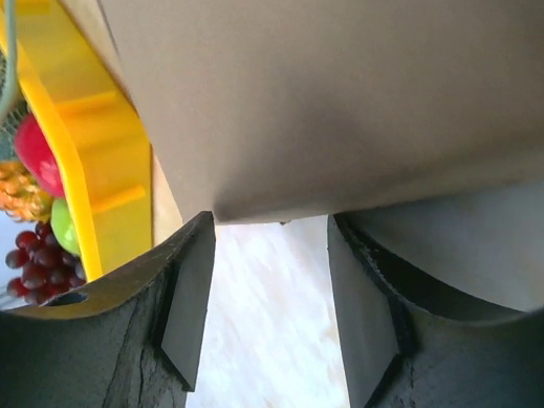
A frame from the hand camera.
To back off from the red fruit at x=33, y=149, should the gripper head right or left in the camera's view?
A. right
B. left
Answer: A. right
If a crop mistakenly cut the part of the yellow tray at x=92, y=129 out of the photo, which half was removed, right or left?
A. right
B. left
Answer: B. left
Shifting the gripper to the camera's right: is that moving closer to the red fruit at x=33, y=149?
A. yes
B. no
Answer: B. no
